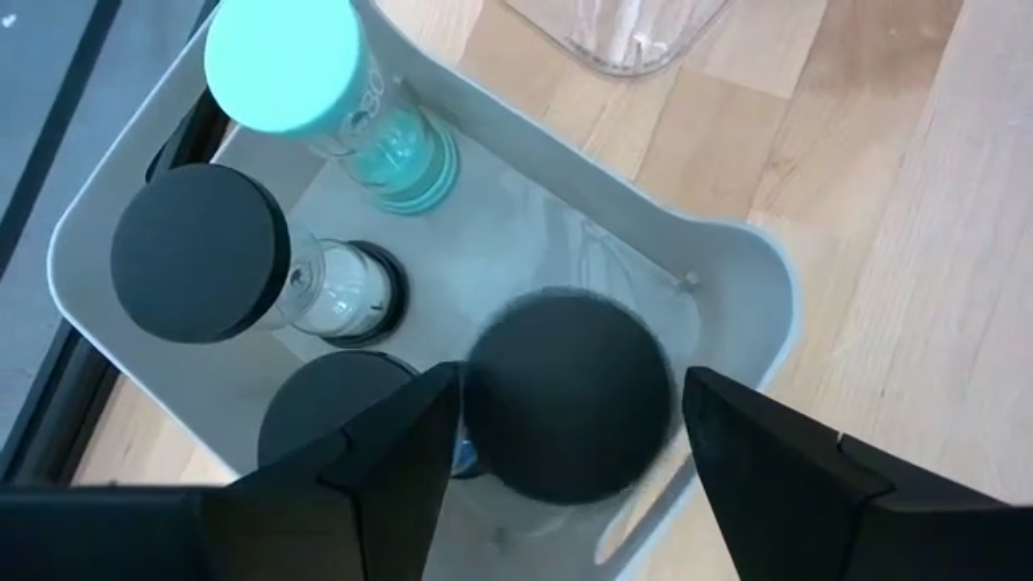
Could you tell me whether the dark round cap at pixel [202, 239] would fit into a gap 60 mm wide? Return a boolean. True
